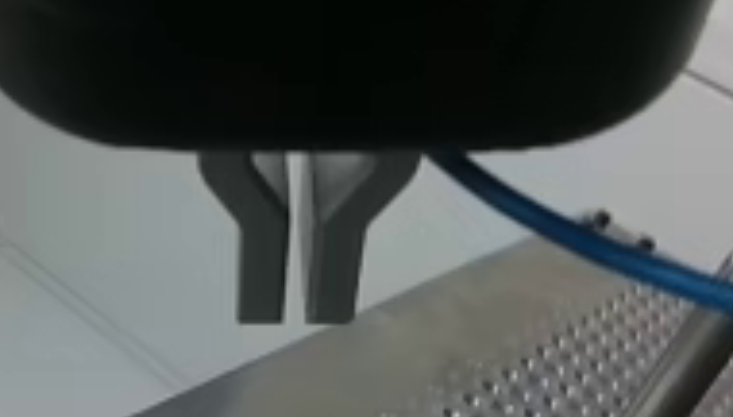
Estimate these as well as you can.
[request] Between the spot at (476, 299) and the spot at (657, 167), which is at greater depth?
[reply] the spot at (657, 167)
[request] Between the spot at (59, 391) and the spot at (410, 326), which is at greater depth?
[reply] the spot at (59, 391)
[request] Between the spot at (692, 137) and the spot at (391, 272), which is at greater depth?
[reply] the spot at (391, 272)
